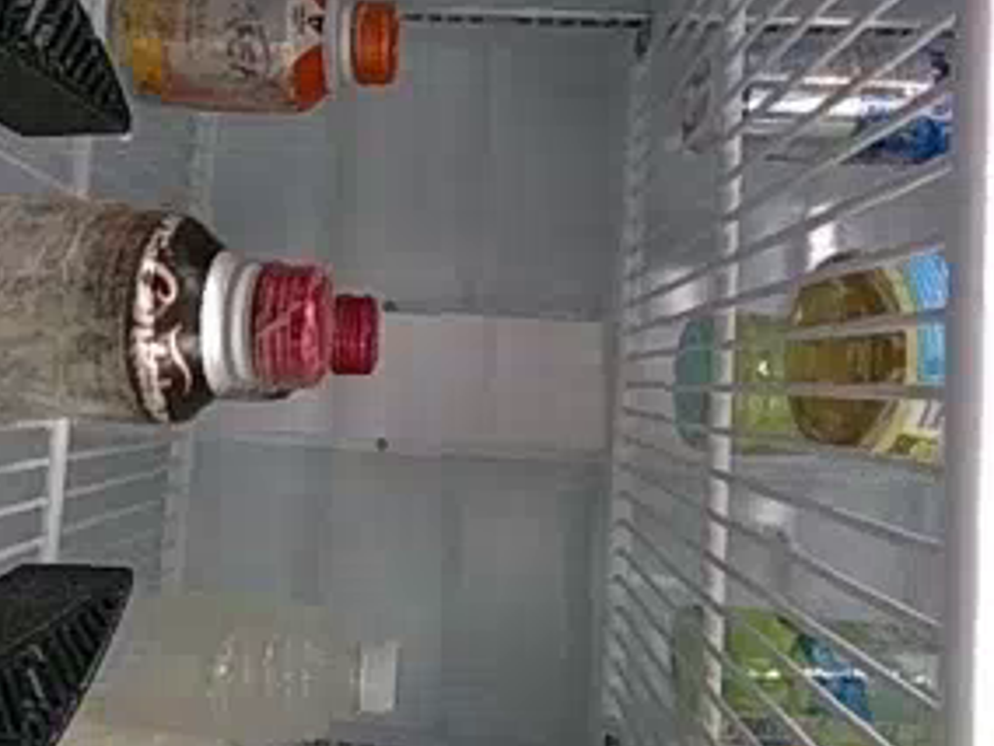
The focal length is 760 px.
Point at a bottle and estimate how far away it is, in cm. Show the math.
Position in the image: (61, 306)
Opposite edges: (113, 417), (118, 204)
Span in pixels = √((118 - 113)² + (417 - 204)²) = 213 px
Real span ≈ 6.2 cm
Depth = focal length × real span / span in pixels = 760 × 6.2 / 213 = 22.1 cm
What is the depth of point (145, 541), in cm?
46.8
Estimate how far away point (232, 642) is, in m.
0.348
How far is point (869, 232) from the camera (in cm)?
48.9
